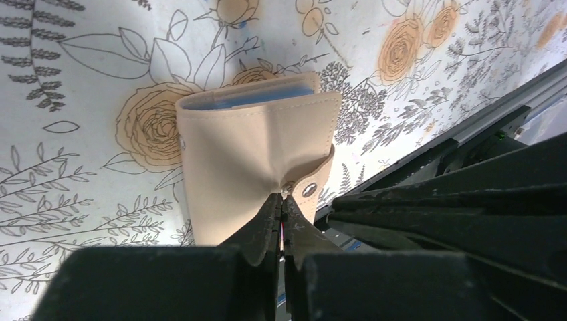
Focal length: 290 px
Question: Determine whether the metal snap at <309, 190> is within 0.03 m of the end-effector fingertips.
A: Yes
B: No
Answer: A

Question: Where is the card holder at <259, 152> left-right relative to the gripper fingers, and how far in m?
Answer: left 0.009 m

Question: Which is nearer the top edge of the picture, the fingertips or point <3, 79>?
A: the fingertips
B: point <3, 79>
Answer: B

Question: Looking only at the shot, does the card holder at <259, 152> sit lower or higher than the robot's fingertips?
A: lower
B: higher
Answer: B

